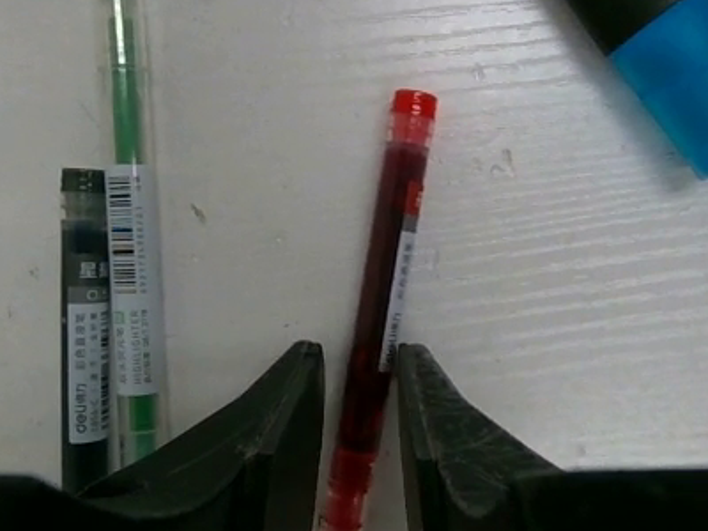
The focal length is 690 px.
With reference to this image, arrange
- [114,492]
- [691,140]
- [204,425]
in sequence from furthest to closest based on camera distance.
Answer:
1. [691,140]
2. [204,425]
3. [114,492]

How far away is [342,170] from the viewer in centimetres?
15.0

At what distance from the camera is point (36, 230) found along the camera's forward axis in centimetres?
15.5

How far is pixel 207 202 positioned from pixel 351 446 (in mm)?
62

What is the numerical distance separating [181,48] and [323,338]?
0.228 ft

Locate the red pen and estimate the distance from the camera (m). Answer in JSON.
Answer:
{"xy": [379, 324], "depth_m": 0.150}

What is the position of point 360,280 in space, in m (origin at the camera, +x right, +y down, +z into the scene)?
(0.001, 0.003, 0.151)

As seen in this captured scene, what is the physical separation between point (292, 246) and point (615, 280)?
0.070 meters

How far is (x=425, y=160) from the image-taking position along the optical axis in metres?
0.148

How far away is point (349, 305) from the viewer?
0.498 feet

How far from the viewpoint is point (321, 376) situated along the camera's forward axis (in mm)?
147

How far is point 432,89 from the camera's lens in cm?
14.8

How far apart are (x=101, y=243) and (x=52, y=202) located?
0.016m

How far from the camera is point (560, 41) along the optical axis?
146 mm

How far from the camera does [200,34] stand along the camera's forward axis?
0.151m

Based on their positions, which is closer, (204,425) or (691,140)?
(204,425)

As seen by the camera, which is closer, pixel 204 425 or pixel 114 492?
pixel 114 492

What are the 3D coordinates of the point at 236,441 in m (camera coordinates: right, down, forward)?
(-0.015, 0.023, 0.091)
